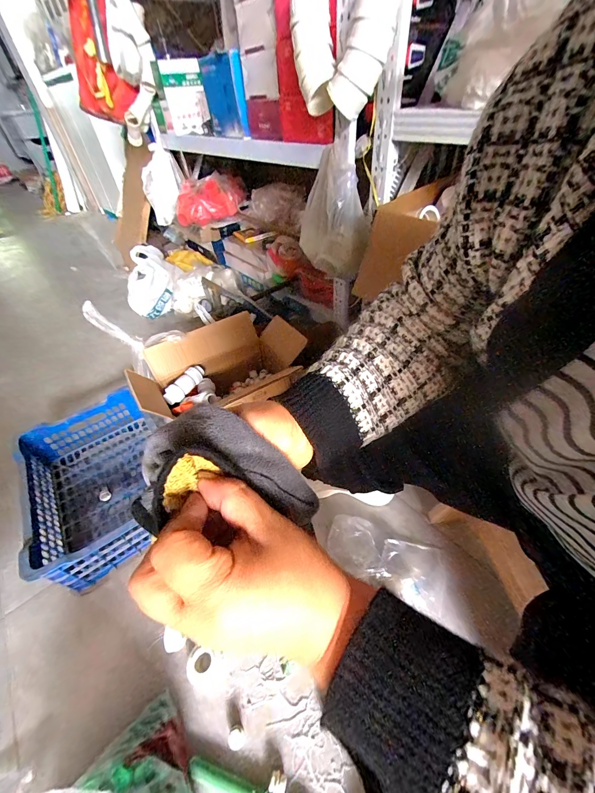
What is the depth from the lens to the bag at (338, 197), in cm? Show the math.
Edges: (356, 123), (312, 265)
Actual size across the view ≈ 40.1 cm
Apparent size = √((356 − 312)² + (265 − 123)²) = 149 px
Focal length ≈ 310 px
Depth = focal length × actual size / apparent size = 310 × 40.1 / 149 = 83.4 cm
